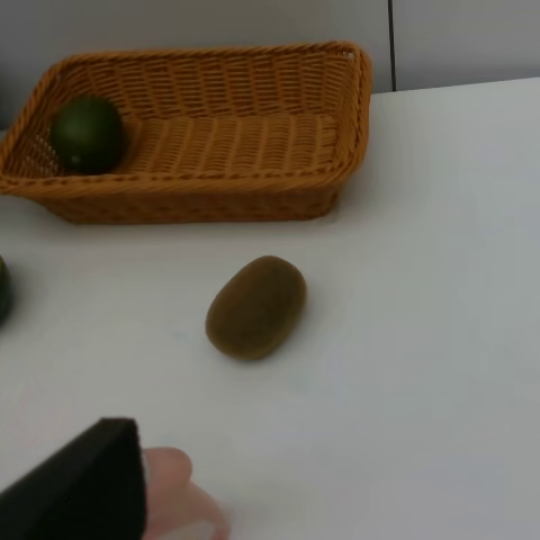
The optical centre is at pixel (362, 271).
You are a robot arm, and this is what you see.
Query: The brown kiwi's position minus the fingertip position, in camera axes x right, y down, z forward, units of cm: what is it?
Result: (-7.3, -0.4, 33.4)
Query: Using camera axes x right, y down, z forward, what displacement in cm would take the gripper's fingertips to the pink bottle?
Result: (-9.3, 9.3, 23.0)
